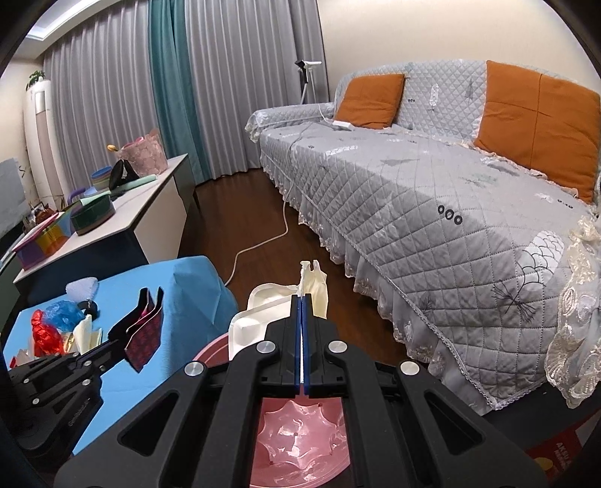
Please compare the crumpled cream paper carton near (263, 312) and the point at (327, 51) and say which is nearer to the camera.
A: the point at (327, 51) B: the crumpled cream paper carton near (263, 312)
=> B
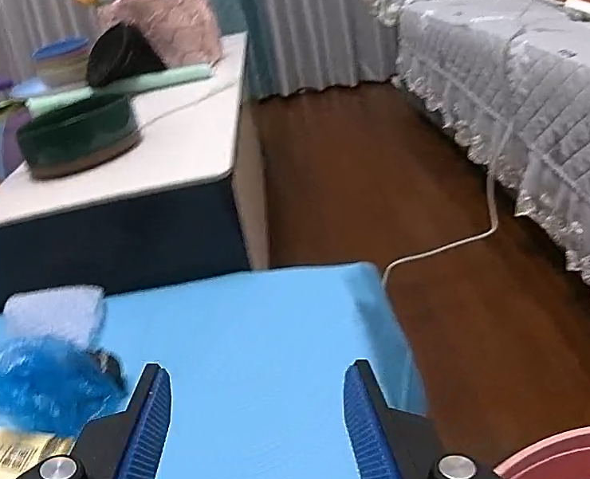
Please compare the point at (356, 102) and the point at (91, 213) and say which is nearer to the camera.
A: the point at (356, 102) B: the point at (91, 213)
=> B
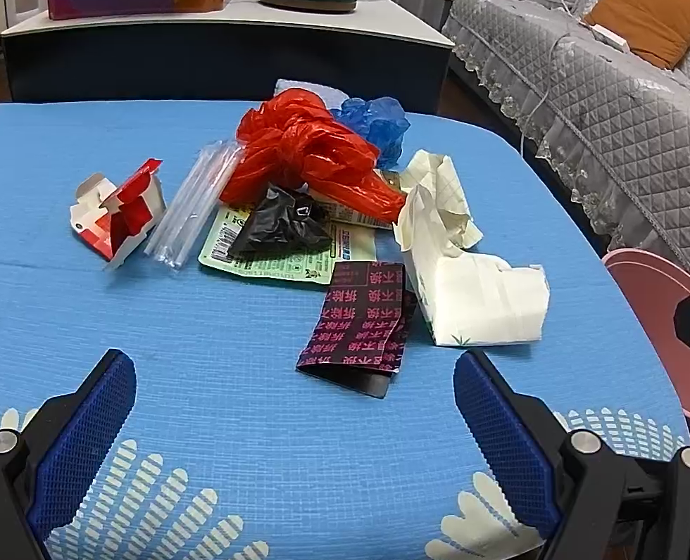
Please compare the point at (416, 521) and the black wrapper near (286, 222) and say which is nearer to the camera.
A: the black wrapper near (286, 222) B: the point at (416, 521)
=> B
